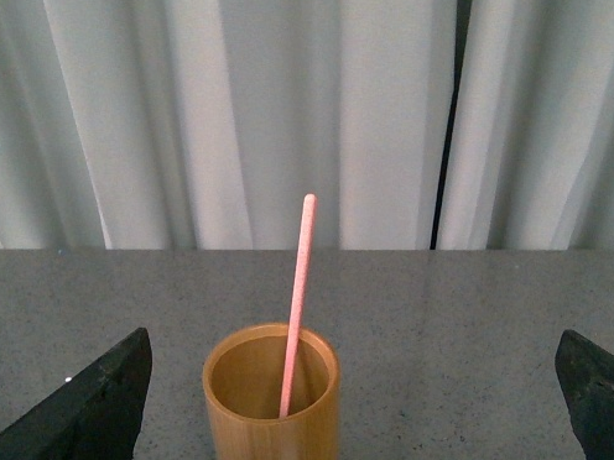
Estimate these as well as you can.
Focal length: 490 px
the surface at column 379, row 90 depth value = 22in.
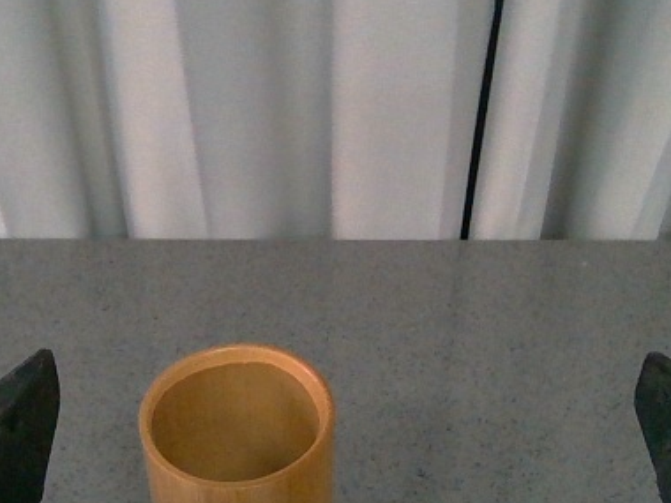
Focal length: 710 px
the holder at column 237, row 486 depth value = 10in.
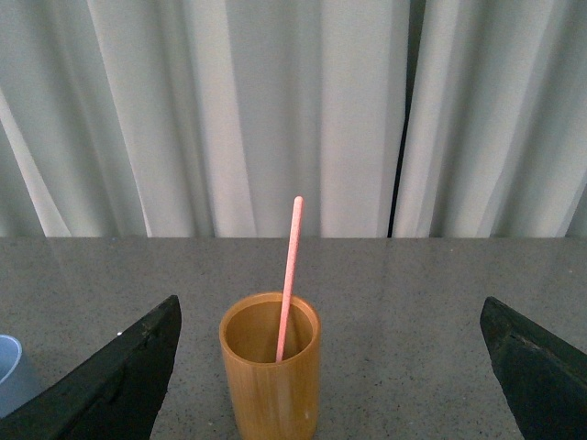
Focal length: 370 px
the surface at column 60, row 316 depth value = 20in.
